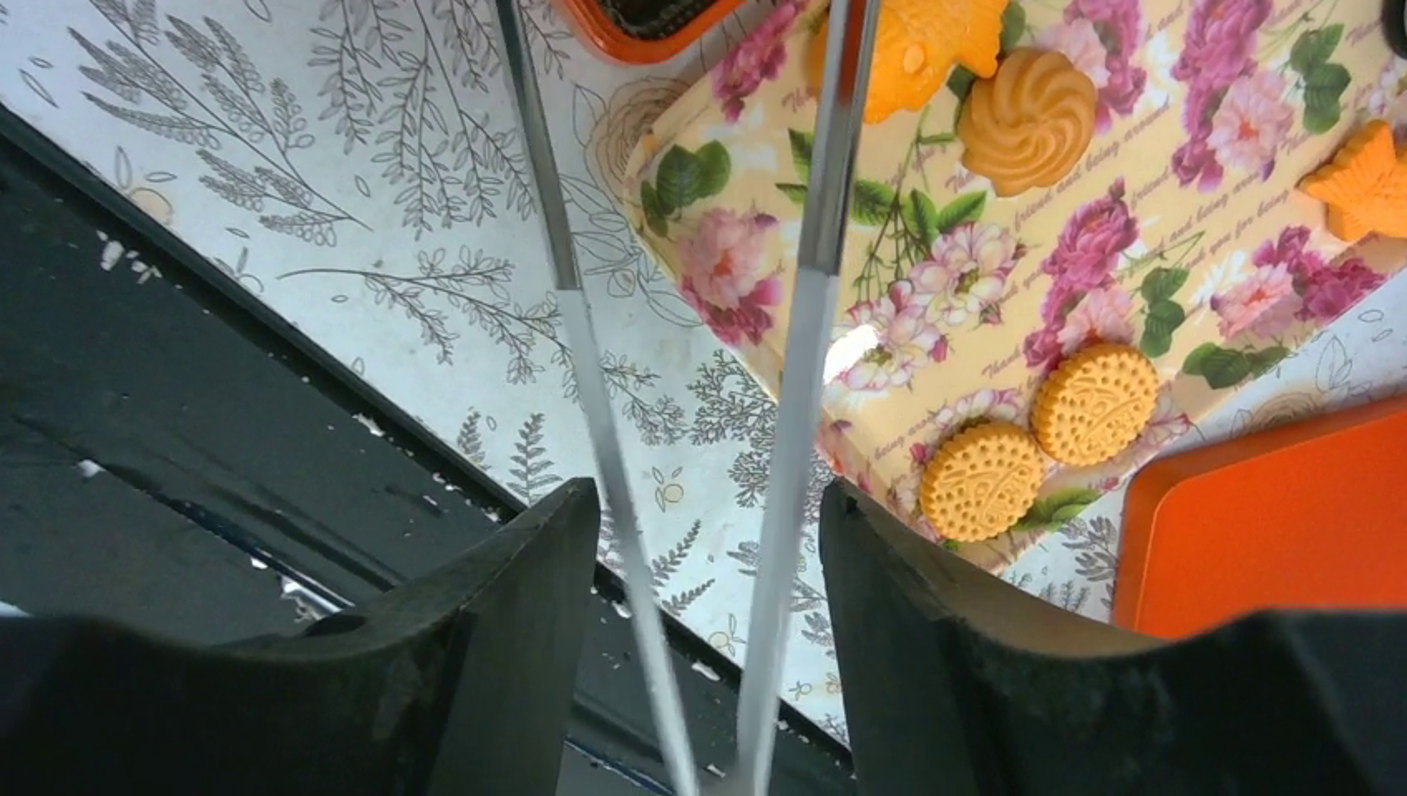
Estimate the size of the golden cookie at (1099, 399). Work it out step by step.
True size ~ 4.8 cm
Edges: (1047, 453), (1144, 355)
Size in pixels = sqrt((1144 - 1047)**2 + (453 - 355)**2) = 138 px
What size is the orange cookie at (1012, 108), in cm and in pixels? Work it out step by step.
True size ~ 3.9 cm
Edges: (980, 79), (1073, 164)
Size in pixels = sqrt((1073 - 980)**2 + (164 - 79)**2) = 126 px
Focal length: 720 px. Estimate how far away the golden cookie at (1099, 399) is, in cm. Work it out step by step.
Depth = focal length * true size / size in pixels = 720 * 4.8 / 138 = 25.0 cm
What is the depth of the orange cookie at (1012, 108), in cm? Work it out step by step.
Depth = focal length * true size / size in pixels = 720 * 3.9 / 126 = 22.3 cm
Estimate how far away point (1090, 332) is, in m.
0.261
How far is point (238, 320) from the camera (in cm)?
20.5
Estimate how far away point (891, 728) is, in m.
0.082
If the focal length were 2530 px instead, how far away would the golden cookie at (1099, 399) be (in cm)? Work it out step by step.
Depth = focal length * true size / size in pixels = 2530 * 4.8 / 138 = 88.0 cm
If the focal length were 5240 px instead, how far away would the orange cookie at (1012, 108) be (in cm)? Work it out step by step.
Depth = focal length * true size / size in pixels = 5240 * 3.9 / 126 = 162.2 cm
